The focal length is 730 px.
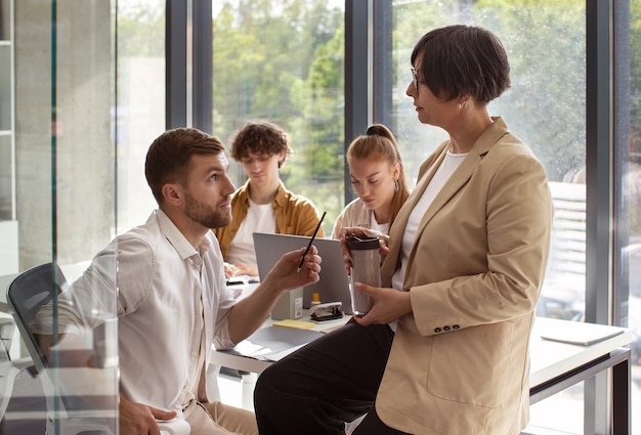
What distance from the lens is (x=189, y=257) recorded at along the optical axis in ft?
6.51

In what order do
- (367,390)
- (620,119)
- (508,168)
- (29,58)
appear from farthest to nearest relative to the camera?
(620,119), (367,390), (508,168), (29,58)

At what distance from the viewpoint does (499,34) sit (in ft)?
12.6

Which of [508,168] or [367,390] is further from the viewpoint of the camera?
[367,390]

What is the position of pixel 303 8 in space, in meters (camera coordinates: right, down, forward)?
(-0.11, -1.32, 4.63)

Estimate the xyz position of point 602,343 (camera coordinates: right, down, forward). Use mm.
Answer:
(987, 440, 2568)

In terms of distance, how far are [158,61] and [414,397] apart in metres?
3.77

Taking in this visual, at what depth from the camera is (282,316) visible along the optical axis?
8.54 ft

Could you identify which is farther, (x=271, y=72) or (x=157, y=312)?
(x=271, y=72)

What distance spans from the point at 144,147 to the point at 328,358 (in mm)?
3230

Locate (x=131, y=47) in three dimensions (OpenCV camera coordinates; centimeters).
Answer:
(-124, -111, 482)

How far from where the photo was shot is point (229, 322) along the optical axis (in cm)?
218

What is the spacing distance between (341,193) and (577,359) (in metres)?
2.32

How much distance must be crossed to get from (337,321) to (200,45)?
309 cm

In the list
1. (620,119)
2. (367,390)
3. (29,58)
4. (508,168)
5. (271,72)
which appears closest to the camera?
(29,58)

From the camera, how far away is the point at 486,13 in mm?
3891

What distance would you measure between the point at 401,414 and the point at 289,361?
40 centimetres

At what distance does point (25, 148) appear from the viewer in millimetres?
841

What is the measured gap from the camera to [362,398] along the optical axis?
2.02m

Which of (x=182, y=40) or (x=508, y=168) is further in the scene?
(x=182, y=40)

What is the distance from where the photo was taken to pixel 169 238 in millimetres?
1968

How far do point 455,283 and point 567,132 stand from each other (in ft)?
7.26

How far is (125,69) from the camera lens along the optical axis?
481 cm
